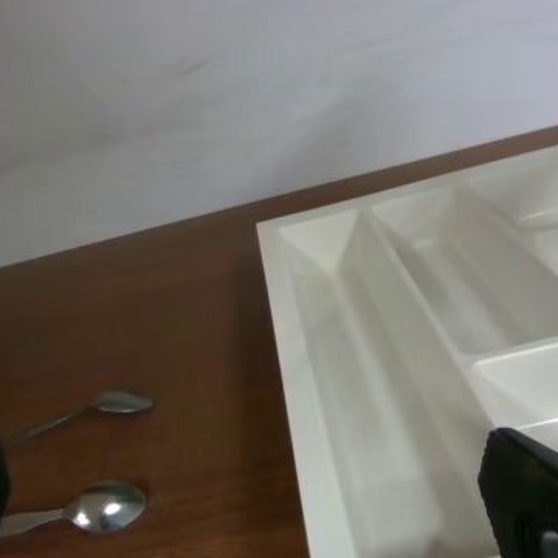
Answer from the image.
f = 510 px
Which direction, right or left, takes the gripper closer to the white container located at [454, 307]?

Right

Should the gripper move to the right or to the left in order to pull away from the spoon located at [107, 509]?

Right

In the image, should the white container located at [454, 307] move up or down to reach the spoon located at [107, 509]?

Down

